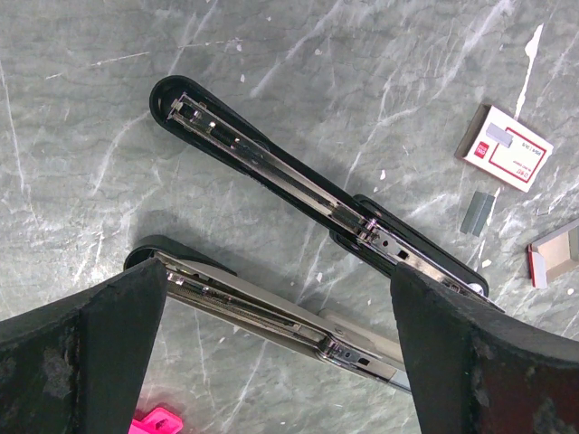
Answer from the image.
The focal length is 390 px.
(1) In this image, which is closer: point (380,201) or point (526,317)? Answer in a sentence.
Solution: Point (380,201) is closer to the camera.
(2) How far back from the lens is point (355,381)? [millimetres] Tell me briefly.
Solution: Estimated at 317 millimetres.
(3) Is point (41,202) more in the foreground than point (553,118)? Reply YES or NO.
Solution: YES.
(4) Which has the lower depth value, point (346,250) or point (76,398)? Answer in a sentence.
Solution: Point (76,398) is closest.
